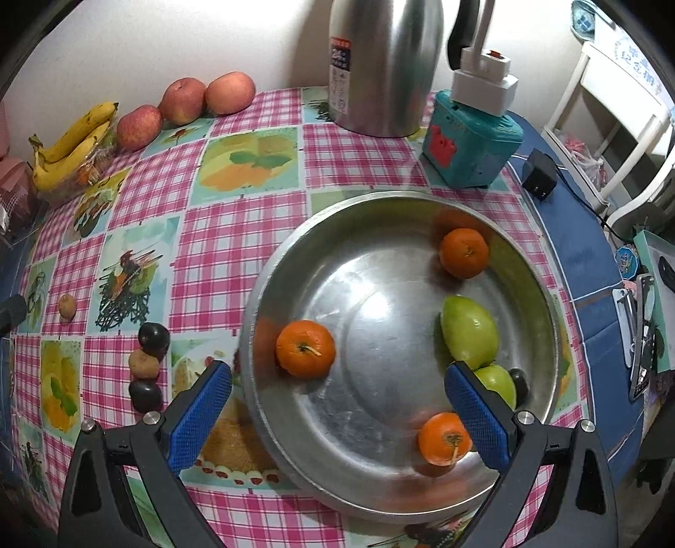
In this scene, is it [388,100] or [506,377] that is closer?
[506,377]

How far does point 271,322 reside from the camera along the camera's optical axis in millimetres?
160

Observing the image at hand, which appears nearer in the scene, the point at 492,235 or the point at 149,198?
the point at 492,235

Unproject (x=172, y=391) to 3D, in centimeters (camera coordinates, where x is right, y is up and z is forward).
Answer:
(-12.6, -7.8, 15.9)

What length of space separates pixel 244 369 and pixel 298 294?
0.213 feet

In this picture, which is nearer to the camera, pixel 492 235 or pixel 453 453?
pixel 453 453

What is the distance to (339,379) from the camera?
16.8 centimetres

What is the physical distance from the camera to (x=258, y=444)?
0.488ft

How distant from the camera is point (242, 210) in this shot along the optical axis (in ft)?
0.719

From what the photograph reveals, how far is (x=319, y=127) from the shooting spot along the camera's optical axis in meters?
0.272

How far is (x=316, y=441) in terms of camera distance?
0.145 meters

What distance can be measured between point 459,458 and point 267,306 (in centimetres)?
15.5

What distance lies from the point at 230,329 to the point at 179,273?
73mm

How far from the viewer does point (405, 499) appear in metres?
0.119

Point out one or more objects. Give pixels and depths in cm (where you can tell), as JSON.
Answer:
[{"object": "steel basin", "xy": [295, 443], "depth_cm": 13.3}, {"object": "small brown fruit", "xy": [144, 365], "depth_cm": 14.6}, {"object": "dark plum", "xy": [518, 382]}, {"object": "steel kettle", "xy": [383, 63]}, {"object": "teal box", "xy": [470, 141], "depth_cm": 17.8}, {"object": "black adapter", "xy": [539, 174], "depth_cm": 21.8}]

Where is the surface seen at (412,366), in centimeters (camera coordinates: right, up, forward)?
(5.4, -5.4, 17.2)

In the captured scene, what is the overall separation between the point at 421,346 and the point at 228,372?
5.20 inches

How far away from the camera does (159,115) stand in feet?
0.845
